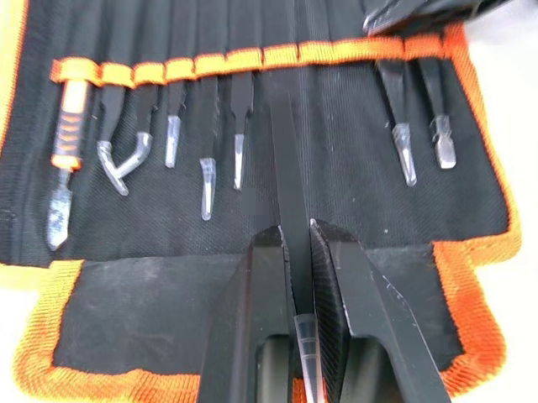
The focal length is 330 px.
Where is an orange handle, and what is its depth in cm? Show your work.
Location: (70, 129)
Edge pixels: (57, 123), (83, 126)
Span in pixels = sqrt((83 - 57)^2 + (126 - 123)^2) = 26 px
Physical span ≈ 1.1 cm
Distance = focal length * physical span / span in pixels = 330 * 1.1 / 26 = 14.0 cm
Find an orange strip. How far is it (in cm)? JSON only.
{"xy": [13, 38], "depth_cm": 15.3}
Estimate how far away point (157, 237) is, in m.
0.129
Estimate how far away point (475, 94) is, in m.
0.131
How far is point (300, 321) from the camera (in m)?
0.086
